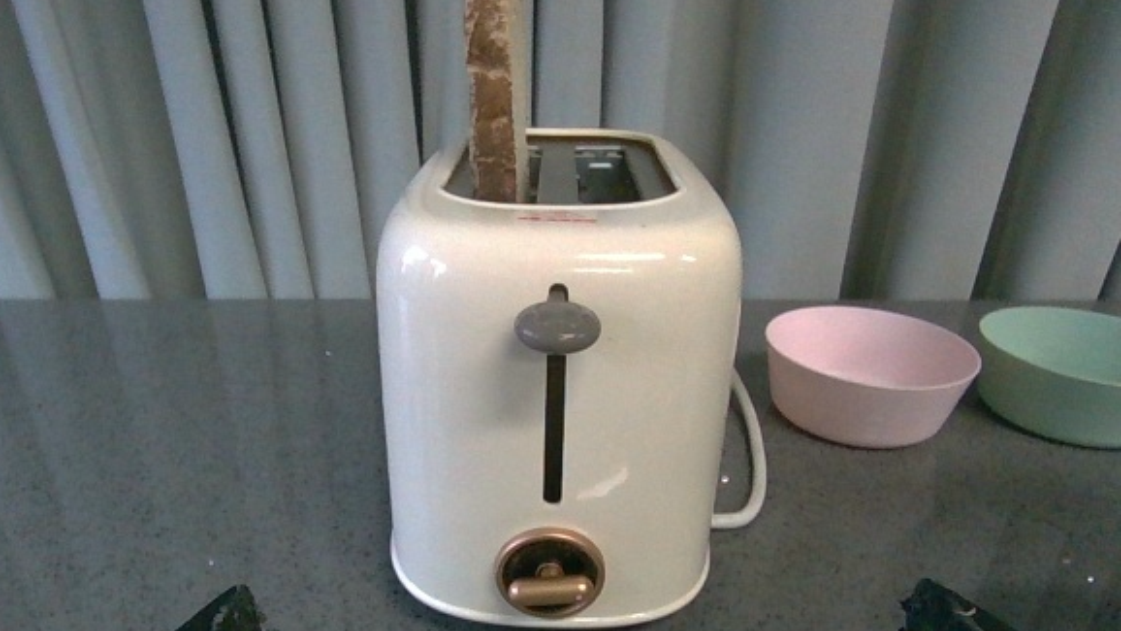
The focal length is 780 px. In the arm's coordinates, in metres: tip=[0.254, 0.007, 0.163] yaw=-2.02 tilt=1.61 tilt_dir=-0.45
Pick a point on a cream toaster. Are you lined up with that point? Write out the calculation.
Cream toaster: pixel (553, 371)
Where the gripper would land if it went straight down: below the image
Offset right in the image: about 0.009 m
Offset up in the image: about 0.139 m
Image right, in the arm's axes = (cos(yaw), sin(yaw)) = (cos(-2.02), sin(-2.02)) = (-0.434, -0.901)
Image up, in the arm's axes = (-sin(yaw), cos(yaw)) = (0.901, -0.434)
Move = offset right * image right + offset up * image up = 0.009 * (-0.434, -0.901) + 0.139 * (0.901, -0.434) = (0.121, -0.068) m
Target = tip + move = (0.254, 0.007) + (0.121, -0.068) = (0.375, -0.061) m
Length of the move = sqrt(0.121^2 + (-0.068)^2) = 0.139 m
Lined up (within 0.02 m)? 0.139 >= 0.02, so no
